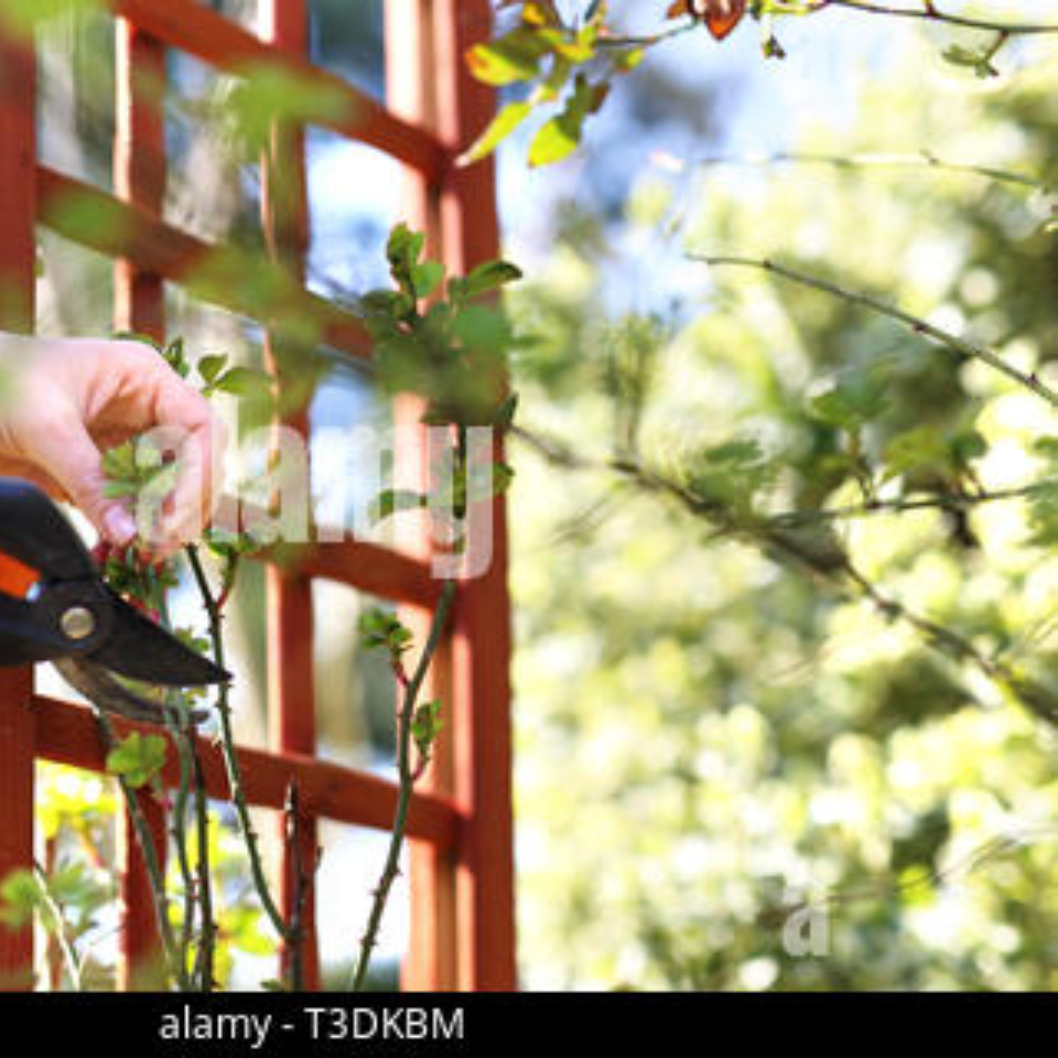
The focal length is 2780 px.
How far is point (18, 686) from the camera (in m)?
1.14
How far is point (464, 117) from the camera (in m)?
1.54
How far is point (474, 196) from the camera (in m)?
1.53
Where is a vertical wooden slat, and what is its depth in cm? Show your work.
Pixel: (140, 319)
Opposite edges: (127, 21), (140, 986)
Apparent size = √((140 - 127)² + (986 - 21)²) = 965 px
Real size ≈ 45.1 cm
Distance from the camera = focal length × real size / apparent size = 2780 × 45.1 / 965 = 129.9 cm
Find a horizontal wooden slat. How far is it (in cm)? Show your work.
Pixel: (256, 775)
Opposite edges: (38, 725), (457, 821)
Apparent size = √((457 - 38)² + (821 - 725)²) = 430 px
Real size ≈ 20.8 cm
Distance from the camera = focal length × real size / apparent size = 2780 × 20.8 / 430 = 134.5 cm
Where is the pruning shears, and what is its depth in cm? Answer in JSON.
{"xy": [31, 610], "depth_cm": 87.6}
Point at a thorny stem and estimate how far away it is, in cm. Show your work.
Pixel: (405, 738)
Opposite edges: (358, 990), (464, 434)
Apparent size = √((464 - 358)² + (990 - 434)²) = 566 px
Real size ≈ 20.5 cm
Distance from the camera = focal length × real size / apparent size = 2780 × 20.5 / 566 = 100.7 cm
